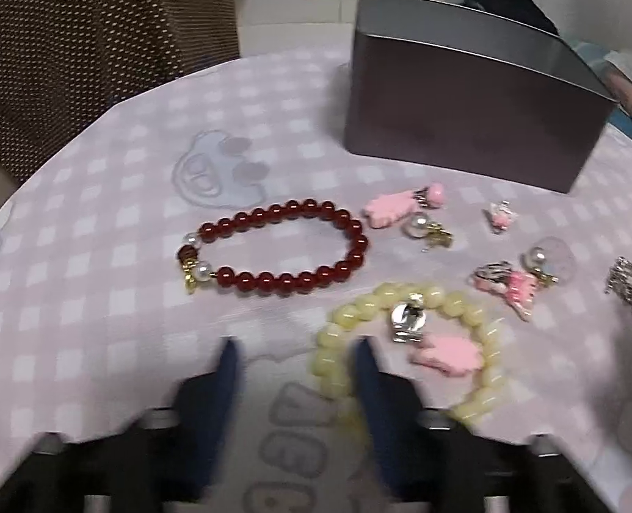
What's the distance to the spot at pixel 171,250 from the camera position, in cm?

The spot at pixel 171,250 sits about 15.2 centimeters away.

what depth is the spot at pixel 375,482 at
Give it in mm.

Maybe 102 millimeters.

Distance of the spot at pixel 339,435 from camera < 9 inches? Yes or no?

Yes.

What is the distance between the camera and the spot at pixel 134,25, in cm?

Somewhere near 41.1 centimeters.

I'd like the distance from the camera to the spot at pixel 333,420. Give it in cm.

About 11.4 centimeters from the camera.

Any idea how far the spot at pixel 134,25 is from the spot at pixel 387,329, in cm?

Looks like 52.9 centimeters.

